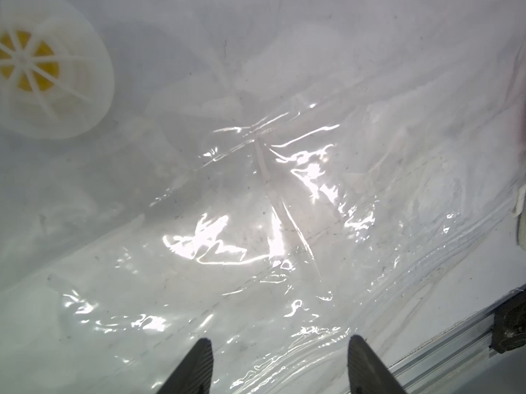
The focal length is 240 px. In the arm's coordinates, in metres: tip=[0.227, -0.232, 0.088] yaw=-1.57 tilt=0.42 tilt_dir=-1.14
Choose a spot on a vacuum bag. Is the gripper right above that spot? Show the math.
Vacuum bag: at (231, 230)
Spot straight below the gripper: (226, 259)
Gap right in the image: about 0.004 m
Gap up in the image: about 0.018 m
Image right, in the arm's axes = (cos(yaw), sin(yaw)) = (cos(-1.57), sin(-1.57)) = (0.001, -1.000)
Image up, in the arm's axes = (-sin(yaw), cos(yaw)) = (1.000, 0.001)
Move = gap right * image right + gap up * image up = 0.004 * (0.001, -1.000) + 0.018 * (1.000, 0.001) = (0.018, -0.004) m
Goal = tip + move = (0.227, -0.232) + (0.018, -0.004) = (0.245, -0.236) m
Length of the move = sqrt(0.018^2 + (-0.004)^2) = 0.018 m
Lined up (within 0.02 m)? 0.018 < 0.02, so yes
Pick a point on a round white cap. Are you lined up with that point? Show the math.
Round white cap: at (27, 65)
Spot straight below the gripper: (226, 259)
Gap right in the image: about -0.078 m
Gap up in the image: about 0.100 m
Image right, in the arm's axes = (cos(yaw), sin(yaw)) = (cos(-1.57), sin(-1.57)) = (0.001, -1.000)
Image up, in the arm's axes = (-sin(yaw), cos(yaw)) = (1.000, 0.001)
Move = gap right * image right + gap up * image up = -0.078 * (0.001, -1.000) + 0.100 * (1.000, 0.001) = (0.100, 0.078) m
Goal = tip + move = (0.227, -0.232) + (0.100, 0.078) = (0.327, -0.154) m
Length of the move = sqrt(0.100^2 + 0.078^2) = 0.127 m
Lined up (within 0.02 m)? 0.127 >= 0.02, so no
